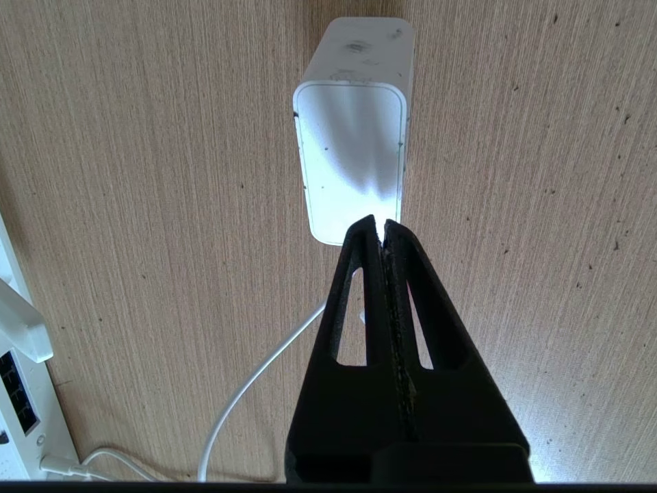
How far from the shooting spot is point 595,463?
22.8 cm

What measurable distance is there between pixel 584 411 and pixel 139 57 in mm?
256

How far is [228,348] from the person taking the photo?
0.238 m

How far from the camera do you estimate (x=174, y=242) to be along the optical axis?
0.697 ft

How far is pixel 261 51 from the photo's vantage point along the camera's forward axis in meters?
0.166

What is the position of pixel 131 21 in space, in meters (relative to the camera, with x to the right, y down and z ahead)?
(-0.074, -0.085, 0.170)

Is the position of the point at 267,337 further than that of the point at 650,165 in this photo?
Yes

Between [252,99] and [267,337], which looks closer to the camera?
[252,99]

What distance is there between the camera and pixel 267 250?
0.671ft

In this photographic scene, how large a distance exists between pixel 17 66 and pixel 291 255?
0.138 metres

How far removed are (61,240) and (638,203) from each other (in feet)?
0.849

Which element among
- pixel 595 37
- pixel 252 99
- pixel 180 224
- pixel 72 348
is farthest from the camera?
pixel 72 348

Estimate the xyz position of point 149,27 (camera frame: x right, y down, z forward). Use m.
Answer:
(-0.067, -0.083, 0.170)

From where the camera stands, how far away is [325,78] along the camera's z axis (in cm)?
11.0

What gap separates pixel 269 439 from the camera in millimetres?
269

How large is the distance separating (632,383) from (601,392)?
0.014 meters

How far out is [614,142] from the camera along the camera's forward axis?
15.6cm
